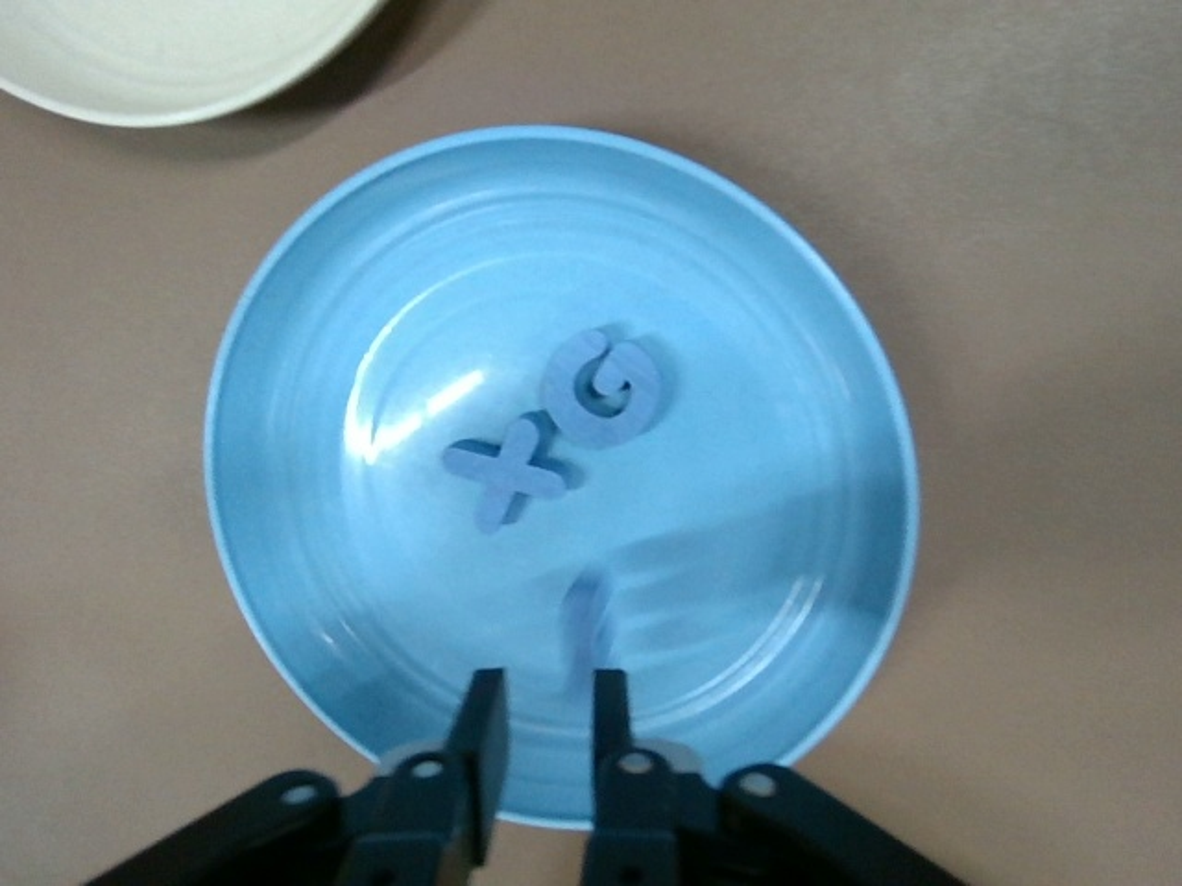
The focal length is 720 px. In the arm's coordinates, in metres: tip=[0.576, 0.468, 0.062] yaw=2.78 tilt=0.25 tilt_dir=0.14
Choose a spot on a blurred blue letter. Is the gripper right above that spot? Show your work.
Blurred blue letter: at (584, 619)
Spot straight below the gripper: (596, 602)
Gap right in the image ≈ -0.004 m
Gap up in the image ≈ -0.006 m
Image right, in the arm's axes = (cos(yaw), sin(yaw)) = (cos(2.78), sin(2.78)) = (-0.935, 0.354)
Image up, in the arm's axes = (-sin(yaw), cos(yaw)) = (-0.354, -0.935)
Move = gap right × image right + gap up × image up = -0.004 × (-0.935, 0.354) + (-0.006) × (-0.354, -0.935) = (0.006, 0.004) m
Goal = tip + move = (0.576, 0.468) + (0.006, 0.004) = (0.582, 0.472) m
Length of the move = √(0.006² + 0.004²) = 0.007 m
Lined up (within 0.02 m)? 0.007 < 0.02, so yes
